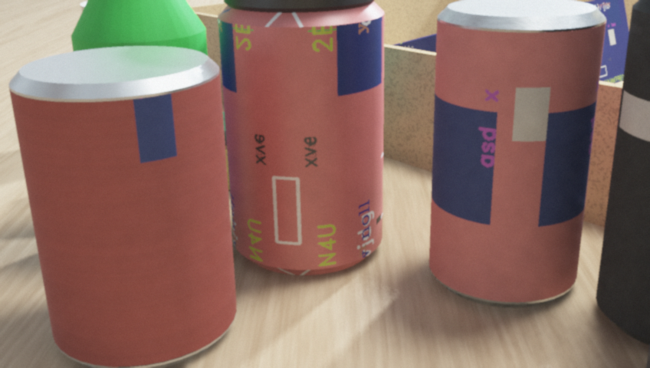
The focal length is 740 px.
Question: What's the distance from my viewpoint to the can near (513, 146)?
Options: 29 centimetres | 5 centimetres | 9 centimetres | 16 centimetres
Answer: 29 centimetres

Question: Judge whether the point at (308, 87) lies more than 60 centimetres away from the camera.
Options: No | Yes
Answer: No

Question: How far into the scene is the point at (507, 287), counting from the camera?
Options: 31 centimetres | 7 centimetres | 11 centimetres | 18 centimetres
Answer: 31 centimetres

Question: I'm trying to tell which is farther from the camera, the point at (420, 96) or the point at (376, 31).
Options: the point at (420, 96) | the point at (376, 31)
Answer: the point at (420, 96)

